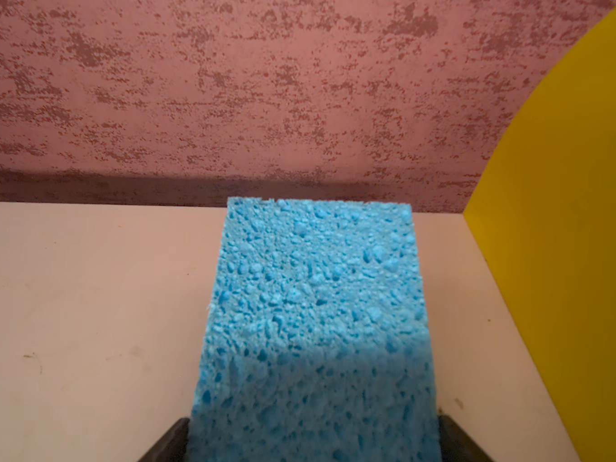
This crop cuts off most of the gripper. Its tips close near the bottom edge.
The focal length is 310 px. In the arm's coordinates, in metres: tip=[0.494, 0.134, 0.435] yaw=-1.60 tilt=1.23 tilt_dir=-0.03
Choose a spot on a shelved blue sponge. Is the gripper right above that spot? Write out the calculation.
Shelved blue sponge: at (327, 312)
Going straight down, the gripper lands at: (309, 453)
Gap right in the picture ≈ 0.004 m
Gap up in the picture ≈ 0.027 m
Picture right, in the arm's axes = (cos(yaw), sin(yaw)) = (cos(-1.60), sin(-1.60)) = (-0.029, -1.000)
Picture up, in the arm's axes = (-sin(yaw), cos(yaw)) = (1.000, -0.029)
Move = gap right × picture right + gap up × picture up = 0.004 × (-0.029, -1.000) + 0.027 × (1.000, -0.029) = (0.027, -0.005) m
Target = tip + move = (0.494, 0.134) + (0.027, -0.005) = (0.521, 0.129) m
Distance to move = √(0.027² + (-0.005)²) = 0.027 m
Lined up (within 0.02 m)? 0.027 ≥ 0.02, so no
